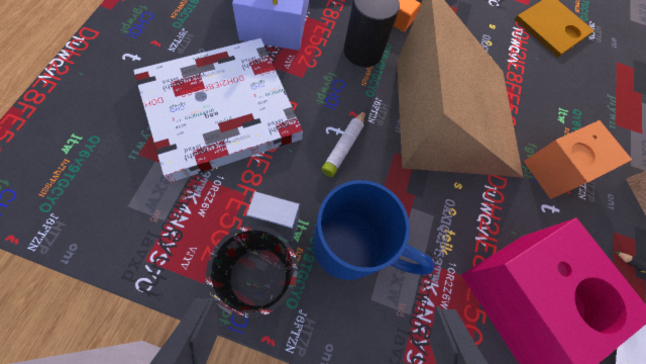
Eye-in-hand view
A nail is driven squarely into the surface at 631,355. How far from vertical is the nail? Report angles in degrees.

roughly 28°

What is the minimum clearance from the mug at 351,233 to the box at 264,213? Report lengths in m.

roughly 0.018 m

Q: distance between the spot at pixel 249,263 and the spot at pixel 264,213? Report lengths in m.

roughly 0.069 m

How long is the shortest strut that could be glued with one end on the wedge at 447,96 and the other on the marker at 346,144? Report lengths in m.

roughly 0.045 m

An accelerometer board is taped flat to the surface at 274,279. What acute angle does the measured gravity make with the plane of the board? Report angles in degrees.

roughly 90°

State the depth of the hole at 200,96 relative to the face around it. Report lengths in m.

roughly 0.010 m

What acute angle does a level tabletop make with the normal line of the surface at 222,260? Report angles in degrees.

roughly 6°

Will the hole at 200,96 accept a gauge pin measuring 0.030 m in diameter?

no

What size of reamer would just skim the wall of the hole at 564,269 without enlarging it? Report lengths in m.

roughly 0.013 m

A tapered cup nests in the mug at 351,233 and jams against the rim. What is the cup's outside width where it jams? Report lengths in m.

roughly 0.072 m

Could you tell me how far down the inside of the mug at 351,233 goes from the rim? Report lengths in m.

roughly 0.084 m

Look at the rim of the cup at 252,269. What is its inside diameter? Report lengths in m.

roughly 0.066 m

